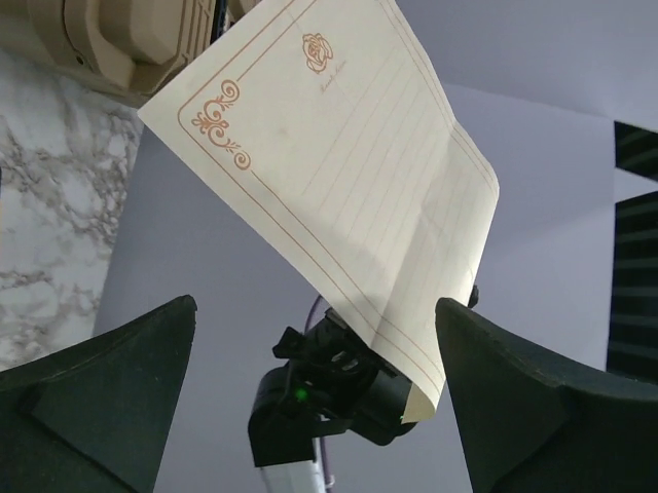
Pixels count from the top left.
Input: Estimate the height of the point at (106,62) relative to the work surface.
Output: 7.3in
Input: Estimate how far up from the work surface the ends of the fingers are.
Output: 13.7in
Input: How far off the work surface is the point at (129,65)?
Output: 7.4in
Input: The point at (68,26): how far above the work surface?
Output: 6.9in
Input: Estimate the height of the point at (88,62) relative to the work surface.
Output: 7.1in
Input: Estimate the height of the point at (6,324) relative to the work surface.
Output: 0.0in
